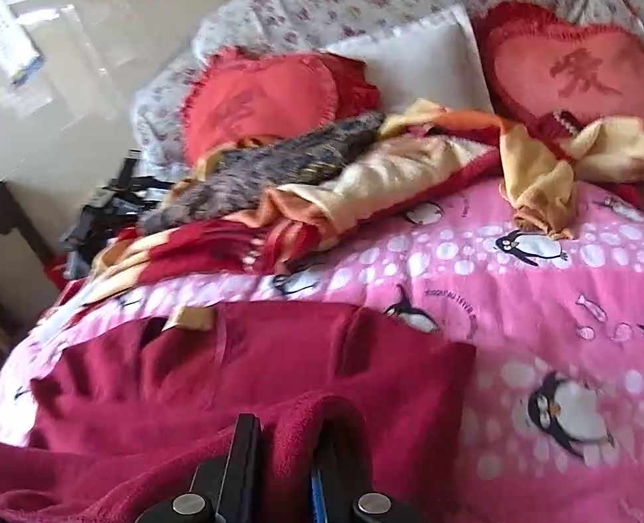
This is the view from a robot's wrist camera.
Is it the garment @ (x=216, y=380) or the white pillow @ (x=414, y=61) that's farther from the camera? the white pillow
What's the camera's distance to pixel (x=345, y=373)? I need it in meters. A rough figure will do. 0.22 m
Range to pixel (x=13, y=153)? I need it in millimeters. 1275 mm
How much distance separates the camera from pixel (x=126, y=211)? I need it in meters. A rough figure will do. 0.73 m
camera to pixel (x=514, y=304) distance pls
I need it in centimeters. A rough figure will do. 23 cm
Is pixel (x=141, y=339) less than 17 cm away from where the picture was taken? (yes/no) no
